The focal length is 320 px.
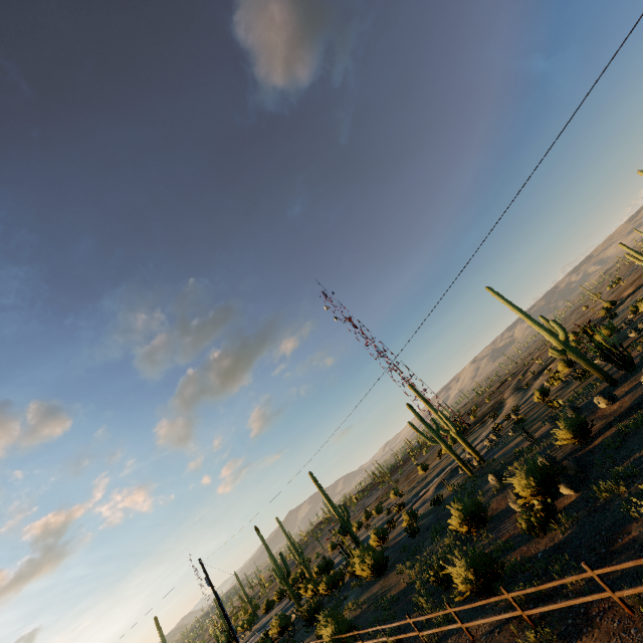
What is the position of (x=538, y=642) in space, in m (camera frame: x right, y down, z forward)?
(5.12, 7.60, 7.61)

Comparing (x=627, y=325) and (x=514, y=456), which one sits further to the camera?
(x=627, y=325)

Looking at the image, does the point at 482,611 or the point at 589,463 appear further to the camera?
the point at 589,463

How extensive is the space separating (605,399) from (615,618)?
18.9 metres

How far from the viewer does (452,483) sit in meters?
32.7

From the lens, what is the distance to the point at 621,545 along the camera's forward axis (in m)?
8.51

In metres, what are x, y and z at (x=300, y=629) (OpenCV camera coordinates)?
(-1.73, 25.89, 27.03)

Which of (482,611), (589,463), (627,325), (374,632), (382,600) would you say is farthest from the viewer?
(627,325)

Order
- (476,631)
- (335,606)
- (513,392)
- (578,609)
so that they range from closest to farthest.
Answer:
1. (578,609)
2. (476,631)
3. (335,606)
4. (513,392)

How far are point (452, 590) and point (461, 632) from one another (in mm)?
3495

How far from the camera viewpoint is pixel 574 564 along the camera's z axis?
8898 mm

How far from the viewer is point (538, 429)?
26625 millimetres

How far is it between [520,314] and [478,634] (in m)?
20.8

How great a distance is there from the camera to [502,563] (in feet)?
36.9

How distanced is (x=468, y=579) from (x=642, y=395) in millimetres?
14100

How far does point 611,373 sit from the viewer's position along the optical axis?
83.0ft

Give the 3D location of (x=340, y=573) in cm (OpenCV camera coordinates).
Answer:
(173, 2348, 3000)

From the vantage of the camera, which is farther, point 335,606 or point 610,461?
point 335,606

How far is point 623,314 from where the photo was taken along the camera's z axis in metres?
54.1

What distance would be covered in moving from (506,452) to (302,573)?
56.4m

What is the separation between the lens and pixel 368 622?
57.7 feet

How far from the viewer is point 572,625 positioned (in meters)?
7.39

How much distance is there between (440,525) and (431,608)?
10345 millimetres
